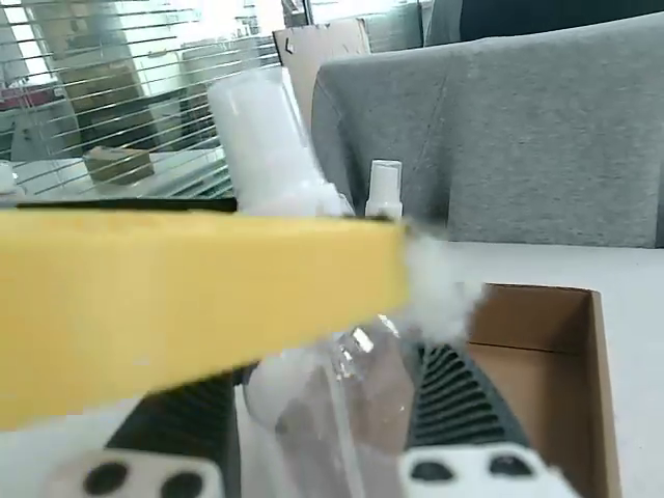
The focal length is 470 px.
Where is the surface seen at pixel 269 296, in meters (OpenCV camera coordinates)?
(-0.013, 0.008, 0.083)

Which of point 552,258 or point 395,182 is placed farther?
point 552,258

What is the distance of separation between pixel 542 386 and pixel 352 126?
37.9 cm

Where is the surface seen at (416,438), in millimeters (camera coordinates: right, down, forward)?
(13, 34, 83)

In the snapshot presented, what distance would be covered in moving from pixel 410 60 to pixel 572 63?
15.3cm

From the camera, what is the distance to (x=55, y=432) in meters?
0.332

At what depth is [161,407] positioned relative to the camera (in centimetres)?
9.0

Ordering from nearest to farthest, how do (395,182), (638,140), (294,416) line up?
(294,416), (395,182), (638,140)

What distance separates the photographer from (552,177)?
0.456 meters

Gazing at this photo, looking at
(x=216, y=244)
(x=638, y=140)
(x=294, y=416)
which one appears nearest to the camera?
(x=216, y=244)

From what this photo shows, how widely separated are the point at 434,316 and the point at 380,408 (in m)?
0.025

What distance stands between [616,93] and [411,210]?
0.791ft

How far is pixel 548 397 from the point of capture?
285mm

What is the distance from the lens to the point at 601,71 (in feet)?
1.308

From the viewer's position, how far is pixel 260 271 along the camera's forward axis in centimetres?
8.2

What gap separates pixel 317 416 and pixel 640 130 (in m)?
0.422

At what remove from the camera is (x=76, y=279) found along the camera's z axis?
6.0 centimetres

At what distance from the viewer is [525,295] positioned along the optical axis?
1.052 ft

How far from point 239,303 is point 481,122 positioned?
17.21 inches

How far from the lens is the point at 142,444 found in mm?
79

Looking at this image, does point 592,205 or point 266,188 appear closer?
point 266,188

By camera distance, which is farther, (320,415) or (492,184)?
(492,184)

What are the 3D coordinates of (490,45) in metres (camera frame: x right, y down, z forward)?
(0.136, -0.187, 0.429)
